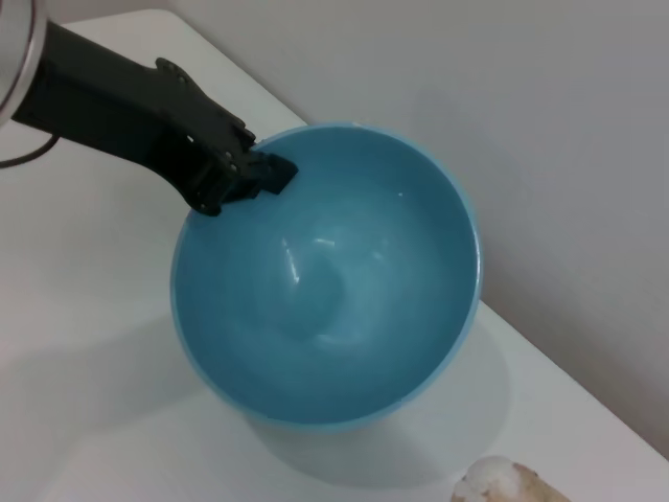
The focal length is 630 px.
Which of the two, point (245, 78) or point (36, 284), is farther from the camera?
point (245, 78)

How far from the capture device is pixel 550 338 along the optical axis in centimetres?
44.7

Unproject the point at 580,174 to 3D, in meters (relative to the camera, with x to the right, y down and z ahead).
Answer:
(0.139, -0.046, 0.372)

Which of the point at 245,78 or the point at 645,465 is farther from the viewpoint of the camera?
the point at 245,78

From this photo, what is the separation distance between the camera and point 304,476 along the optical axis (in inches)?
13.18

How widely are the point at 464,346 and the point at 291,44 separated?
0.993 feet

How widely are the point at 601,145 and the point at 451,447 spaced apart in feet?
0.615

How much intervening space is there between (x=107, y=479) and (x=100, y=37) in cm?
49.0

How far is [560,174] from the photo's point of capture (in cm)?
38.3

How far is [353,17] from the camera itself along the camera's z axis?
0.471 metres

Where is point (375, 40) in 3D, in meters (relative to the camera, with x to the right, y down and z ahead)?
(0.025, -0.154, 0.462)

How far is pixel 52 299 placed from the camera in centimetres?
40.2

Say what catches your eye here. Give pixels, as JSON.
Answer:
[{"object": "bowl", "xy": [335, 283]}]

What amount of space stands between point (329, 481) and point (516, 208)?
0.695ft

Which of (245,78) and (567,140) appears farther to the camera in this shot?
(245,78)

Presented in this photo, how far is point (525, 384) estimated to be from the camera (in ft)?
1.296

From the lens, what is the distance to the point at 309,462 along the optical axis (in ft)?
1.117

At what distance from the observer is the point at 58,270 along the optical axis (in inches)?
16.53
